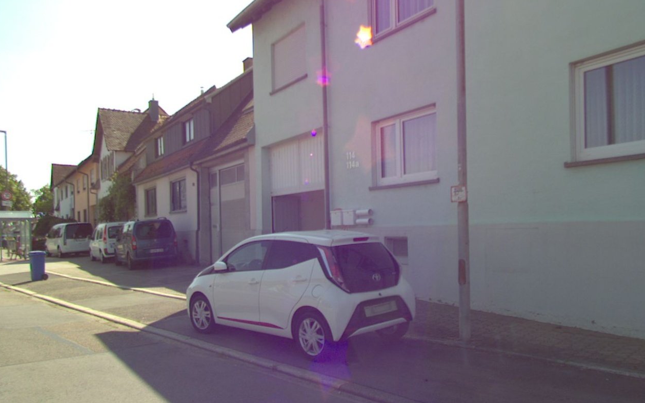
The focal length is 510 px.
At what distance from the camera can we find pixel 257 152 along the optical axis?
14.8m

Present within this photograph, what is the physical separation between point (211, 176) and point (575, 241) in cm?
1406

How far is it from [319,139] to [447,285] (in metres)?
5.28

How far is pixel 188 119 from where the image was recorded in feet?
77.5

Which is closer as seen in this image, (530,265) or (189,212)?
(530,265)

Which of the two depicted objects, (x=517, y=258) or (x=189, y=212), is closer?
(x=517, y=258)

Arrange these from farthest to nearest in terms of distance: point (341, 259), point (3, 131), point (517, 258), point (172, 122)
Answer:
point (3, 131), point (172, 122), point (517, 258), point (341, 259)

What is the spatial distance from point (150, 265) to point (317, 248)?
11.6 m

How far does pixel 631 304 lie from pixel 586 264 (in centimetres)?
70

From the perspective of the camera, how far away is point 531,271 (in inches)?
296

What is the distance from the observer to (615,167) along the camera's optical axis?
6.66 meters

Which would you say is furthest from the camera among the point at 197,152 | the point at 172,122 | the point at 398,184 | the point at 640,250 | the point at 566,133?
the point at 172,122

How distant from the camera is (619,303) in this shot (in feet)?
21.4

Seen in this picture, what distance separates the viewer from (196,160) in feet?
62.0

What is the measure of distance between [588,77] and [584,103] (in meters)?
0.35

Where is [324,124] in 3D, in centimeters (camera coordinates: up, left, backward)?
(179, -2, -1250)

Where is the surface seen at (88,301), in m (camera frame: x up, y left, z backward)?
(-1.92, 4.62, -9.77)

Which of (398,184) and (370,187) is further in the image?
(370,187)

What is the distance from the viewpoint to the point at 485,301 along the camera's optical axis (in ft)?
26.0

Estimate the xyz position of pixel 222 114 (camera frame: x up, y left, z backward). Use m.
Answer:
(3.20, 3.80, -19.39)

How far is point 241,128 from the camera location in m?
14.8

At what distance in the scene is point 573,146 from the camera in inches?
277

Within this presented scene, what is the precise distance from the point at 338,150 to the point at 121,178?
66.5 feet
